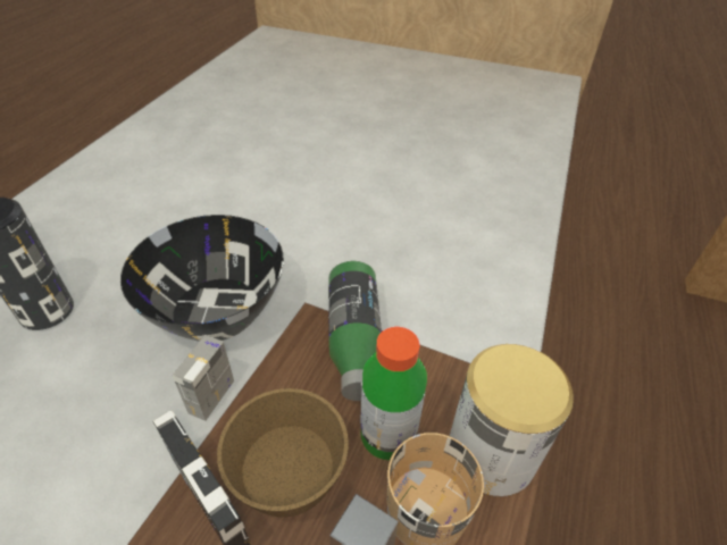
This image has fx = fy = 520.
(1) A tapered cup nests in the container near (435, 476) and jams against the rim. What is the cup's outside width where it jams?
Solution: Roughly 2.6 inches
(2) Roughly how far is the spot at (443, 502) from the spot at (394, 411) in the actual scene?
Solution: Roughly 3.5 inches
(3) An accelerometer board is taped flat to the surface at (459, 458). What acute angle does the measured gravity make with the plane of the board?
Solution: Roughly 2°
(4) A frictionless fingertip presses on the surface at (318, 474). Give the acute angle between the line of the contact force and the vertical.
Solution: Roughly 0°
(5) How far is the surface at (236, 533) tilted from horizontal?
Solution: Roughly 90°
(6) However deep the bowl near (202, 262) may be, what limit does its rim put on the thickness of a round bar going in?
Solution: Roughly 6.0 inches
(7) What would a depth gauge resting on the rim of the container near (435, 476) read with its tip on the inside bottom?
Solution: Roughly 2.1 inches
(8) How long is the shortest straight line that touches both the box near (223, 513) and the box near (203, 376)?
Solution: Roughly 1.1 inches
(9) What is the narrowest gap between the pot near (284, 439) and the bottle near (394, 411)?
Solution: Roughly 0.6 inches
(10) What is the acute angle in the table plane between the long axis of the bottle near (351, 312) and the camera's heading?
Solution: Roughly 4°
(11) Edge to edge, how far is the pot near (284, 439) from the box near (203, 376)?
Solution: Roughly 1.5 inches
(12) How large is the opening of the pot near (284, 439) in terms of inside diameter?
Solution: Roughly 3.7 inches
